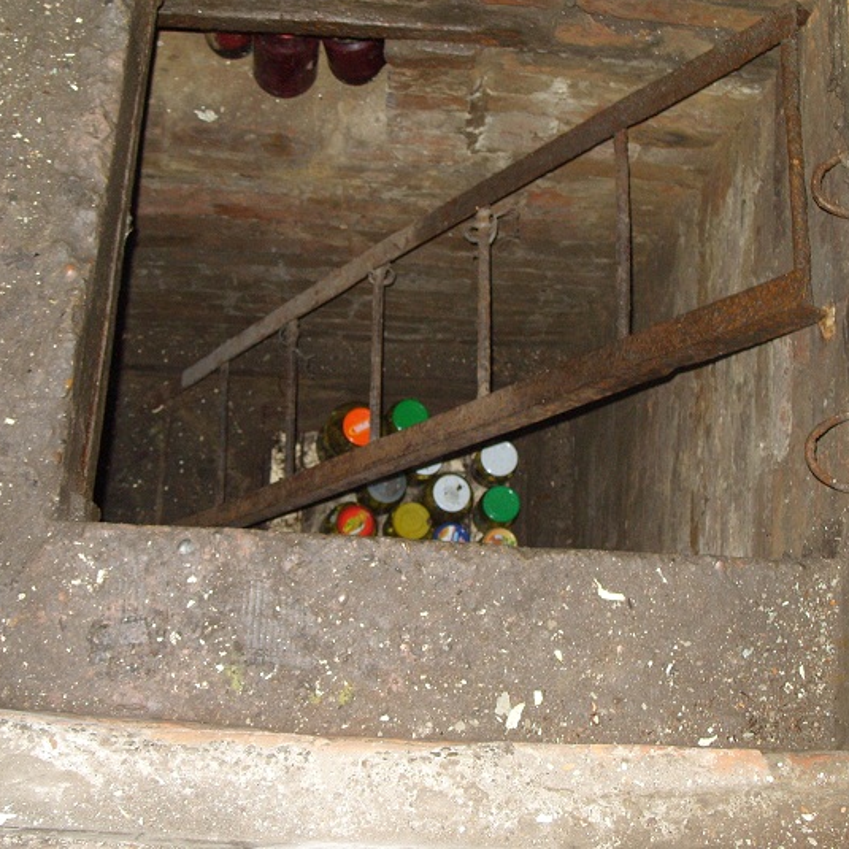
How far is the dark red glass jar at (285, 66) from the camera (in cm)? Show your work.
Edge pixels: (252, 66), (317, 66)
Actual size ≈ 10.2 cm
Apparent size = 317 - 252 = 65 px
Focal length ≈ 1390 px
Distance from the camera = focal length × actual size / apparent size = 1390 × 10.2 / 65 = 218.1 cm
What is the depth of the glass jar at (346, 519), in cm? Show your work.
Edge pixels: (323, 523), (377, 527)
Actual size ≈ 12.7 cm
Apparent size = √((377 - 323)² + (527 - 523)²) = 54 px
Distance from the camera = focal length × actual size / apparent size = 1390 × 12.7 / 54 = 326.9 cm
